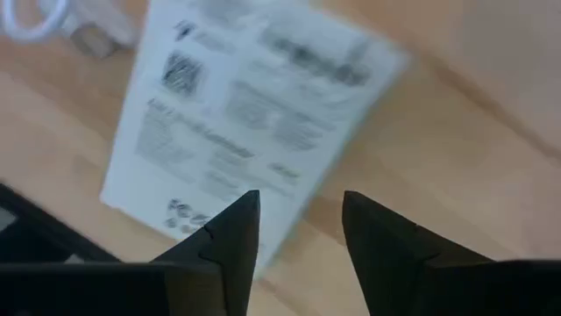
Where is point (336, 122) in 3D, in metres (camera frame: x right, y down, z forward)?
(0.024, -0.015, 0.119)

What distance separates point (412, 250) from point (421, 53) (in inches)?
2.98

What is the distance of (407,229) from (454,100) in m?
0.064

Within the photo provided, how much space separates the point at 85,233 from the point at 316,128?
0.518 ft

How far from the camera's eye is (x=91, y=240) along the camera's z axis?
176 millimetres

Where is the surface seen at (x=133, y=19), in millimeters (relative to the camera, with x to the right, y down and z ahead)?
(-61, -58, 118)

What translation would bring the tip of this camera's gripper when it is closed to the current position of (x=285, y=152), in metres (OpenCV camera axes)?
(-0.008, -0.021, 0.020)

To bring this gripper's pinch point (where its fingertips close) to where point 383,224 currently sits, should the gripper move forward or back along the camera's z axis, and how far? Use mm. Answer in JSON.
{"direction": "back", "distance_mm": 33}

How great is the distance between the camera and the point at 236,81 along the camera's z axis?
12.0 centimetres

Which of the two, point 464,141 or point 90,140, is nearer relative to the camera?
point 464,141

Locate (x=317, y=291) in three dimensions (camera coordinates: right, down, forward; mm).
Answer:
(21, 74, 159)

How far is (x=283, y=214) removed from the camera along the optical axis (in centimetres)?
14.2

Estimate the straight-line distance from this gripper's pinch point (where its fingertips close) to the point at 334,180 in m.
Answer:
0.027

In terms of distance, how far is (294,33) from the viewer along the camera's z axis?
0.357ft

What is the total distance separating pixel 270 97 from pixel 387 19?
5.2 cm

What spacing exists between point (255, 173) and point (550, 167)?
0.394ft

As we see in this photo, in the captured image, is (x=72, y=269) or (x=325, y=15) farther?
(x=325, y=15)

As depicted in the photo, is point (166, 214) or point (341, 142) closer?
point (341, 142)

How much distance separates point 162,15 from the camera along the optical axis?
0.115 metres

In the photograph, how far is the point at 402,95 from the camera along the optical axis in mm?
111

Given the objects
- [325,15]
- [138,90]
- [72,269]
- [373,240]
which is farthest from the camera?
[138,90]

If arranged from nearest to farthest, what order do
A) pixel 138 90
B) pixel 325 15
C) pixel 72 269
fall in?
1. pixel 72 269
2. pixel 325 15
3. pixel 138 90

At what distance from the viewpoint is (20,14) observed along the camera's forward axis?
5.03 inches

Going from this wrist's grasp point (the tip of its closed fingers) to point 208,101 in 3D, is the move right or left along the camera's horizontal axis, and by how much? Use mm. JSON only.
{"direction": "left", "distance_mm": 42}

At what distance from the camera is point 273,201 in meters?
0.140

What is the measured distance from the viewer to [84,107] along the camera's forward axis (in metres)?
0.140
